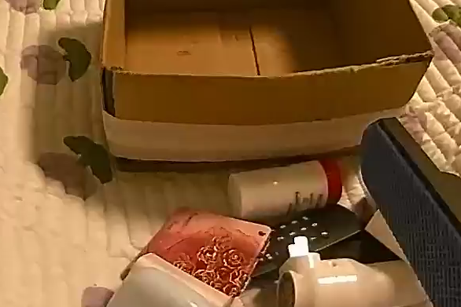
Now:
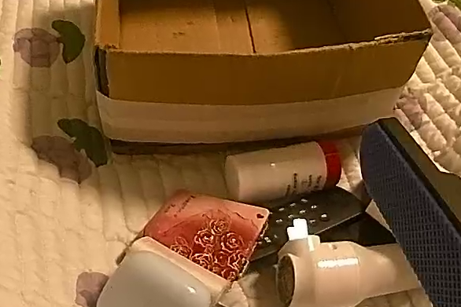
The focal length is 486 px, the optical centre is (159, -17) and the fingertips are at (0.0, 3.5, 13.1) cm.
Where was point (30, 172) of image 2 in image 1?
[36, 189]
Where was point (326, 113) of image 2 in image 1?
[327, 133]
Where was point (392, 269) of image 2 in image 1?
[391, 285]
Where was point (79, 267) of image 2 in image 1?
[84, 282]
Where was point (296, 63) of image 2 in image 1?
[299, 84]
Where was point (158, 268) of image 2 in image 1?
[161, 283]
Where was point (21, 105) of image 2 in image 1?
[28, 122]
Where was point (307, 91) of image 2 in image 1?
[309, 112]
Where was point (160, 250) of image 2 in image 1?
[163, 266]
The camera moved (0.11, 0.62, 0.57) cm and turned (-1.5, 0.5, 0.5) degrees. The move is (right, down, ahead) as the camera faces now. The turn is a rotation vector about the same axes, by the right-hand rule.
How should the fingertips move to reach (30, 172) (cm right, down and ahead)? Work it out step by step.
Match in image 1: (36, 189)
Lens distortion: too large to triangulate
Estimated depth: about 27.6 cm
Right of the camera: about -8.0 cm
Down from the camera: about 11.7 cm
Offset = (right, down, depth) - fingertips = (-8.0, 11.7, 27.6) - (0.0, 3.5, 13.1) = (-8.0, 8.2, 14.5) cm
Between the fingers? no
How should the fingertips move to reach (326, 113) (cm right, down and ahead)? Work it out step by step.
Match in image 1: (327, 133)
Lens distortion: too large to triangulate
Estimated depth: about 30.8 cm
Right of the camera: about 11.3 cm
Down from the camera: about 8.9 cm
Offset = (right, down, depth) - fingertips = (11.3, 8.9, 30.8) - (0.0, 3.5, 13.1) = (11.3, 5.4, 17.7) cm
Between the fingers? no
